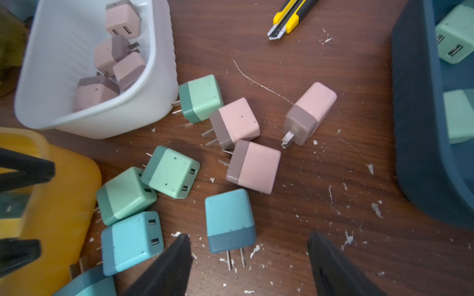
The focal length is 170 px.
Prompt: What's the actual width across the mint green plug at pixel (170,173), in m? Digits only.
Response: 0.053

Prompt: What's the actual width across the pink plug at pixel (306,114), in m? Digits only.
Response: 0.031

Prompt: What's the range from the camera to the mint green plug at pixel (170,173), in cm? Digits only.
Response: 17.8

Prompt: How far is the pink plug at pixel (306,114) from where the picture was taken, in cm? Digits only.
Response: 16.2

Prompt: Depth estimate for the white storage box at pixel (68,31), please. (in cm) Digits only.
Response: 25.3

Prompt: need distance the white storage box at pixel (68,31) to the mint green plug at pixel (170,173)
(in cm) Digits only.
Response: 28.0

